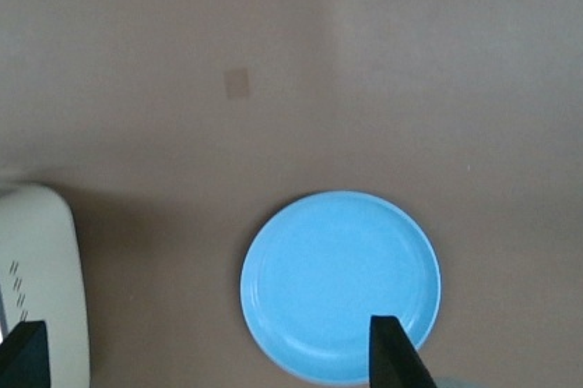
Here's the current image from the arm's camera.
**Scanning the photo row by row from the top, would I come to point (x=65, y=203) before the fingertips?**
yes

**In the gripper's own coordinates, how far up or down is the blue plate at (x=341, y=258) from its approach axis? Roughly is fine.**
down by 0.11 m

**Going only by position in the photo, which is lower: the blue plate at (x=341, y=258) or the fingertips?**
the fingertips

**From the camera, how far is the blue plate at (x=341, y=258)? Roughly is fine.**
approx. 0.55 m

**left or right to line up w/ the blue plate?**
right

